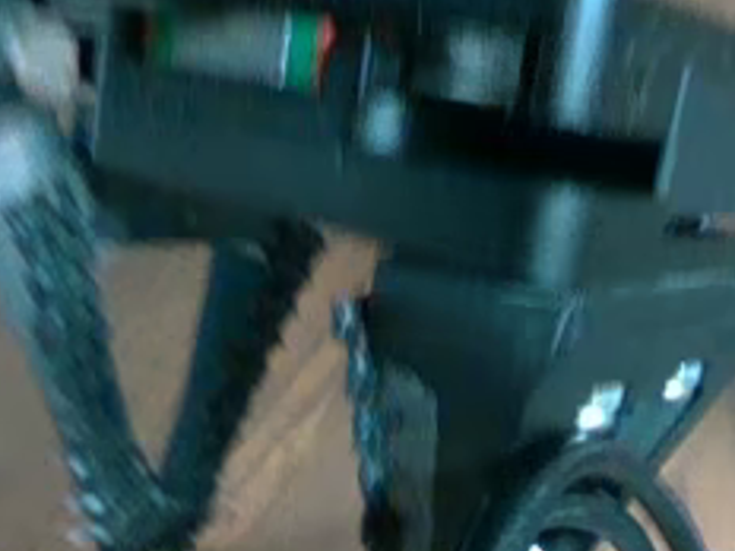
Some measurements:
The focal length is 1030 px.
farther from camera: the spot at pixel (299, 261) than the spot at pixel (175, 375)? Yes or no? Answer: No
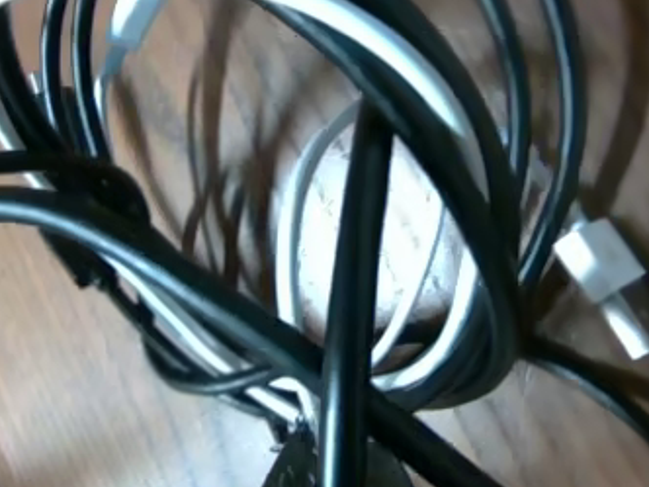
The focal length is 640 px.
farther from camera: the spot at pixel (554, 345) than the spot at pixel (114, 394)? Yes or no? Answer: No
